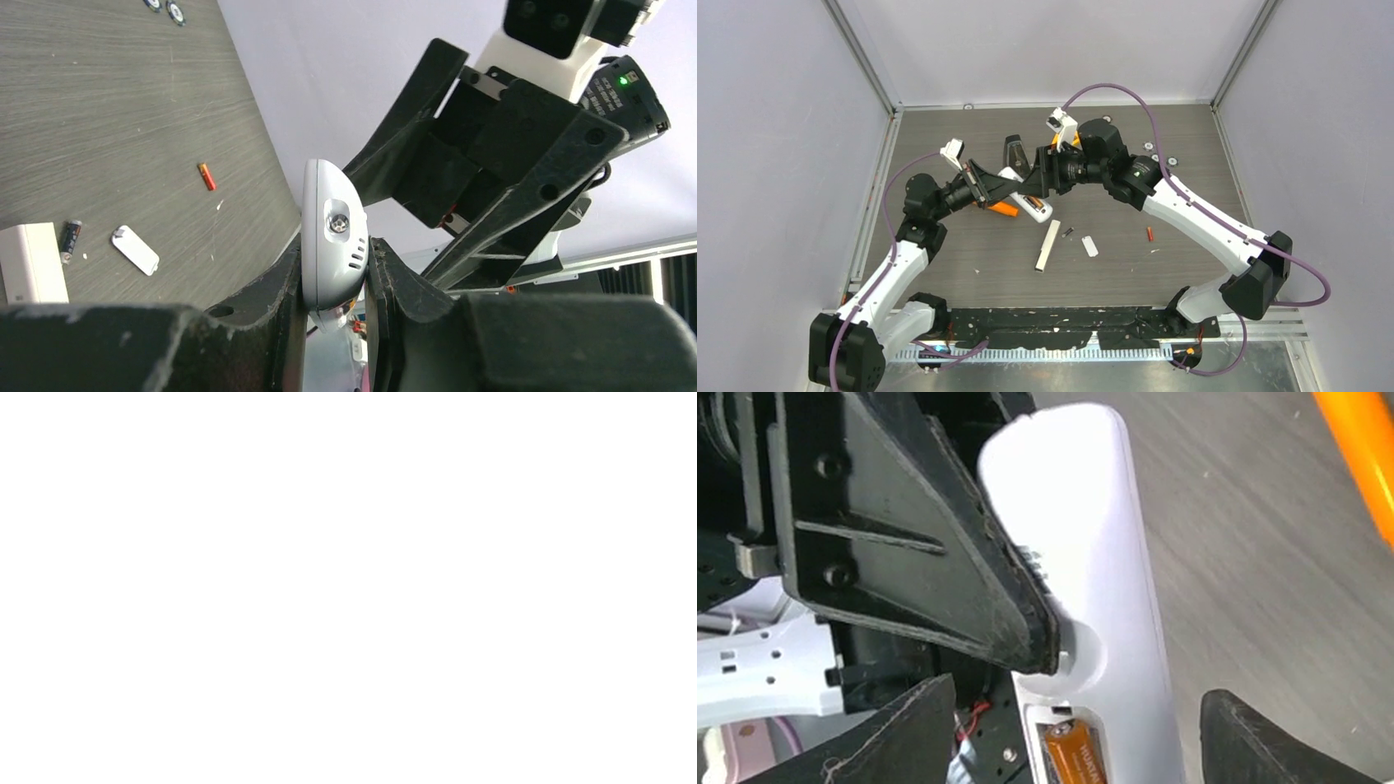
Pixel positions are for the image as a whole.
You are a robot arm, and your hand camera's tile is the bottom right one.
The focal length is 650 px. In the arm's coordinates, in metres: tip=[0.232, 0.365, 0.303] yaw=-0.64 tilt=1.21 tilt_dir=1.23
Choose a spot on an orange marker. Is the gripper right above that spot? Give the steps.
Orange marker: pixel (1347, 405)
Where the gripper would land: (1079, 697)
Gap right in the image ≈ 0.009 m
Gap up in the image ≈ 0.194 m
Image right, in the arm's axes = (cos(yaw), sin(yaw)) = (cos(-0.64), sin(-0.64)) = (0.802, -0.597)
Image up, in the arm's axes = (-sin(yaw), cos(yaw)) = (0.597, 0.802)
Move = gap right × image right + gap up × image up = 0.009 × (0.802, -0.597) + 0.194 × (0.597, 0.802) = (0.123, 0.150) m
Goal = tip + move = (0.232, 0.365) + (0.123, 0.150) = (0.355, 0.515) m
Distance to move = √(0.123² + 0.150²) = 0.194 m
Lined up (within 0.02 m)? 0.194 ≥ 0.02, so no
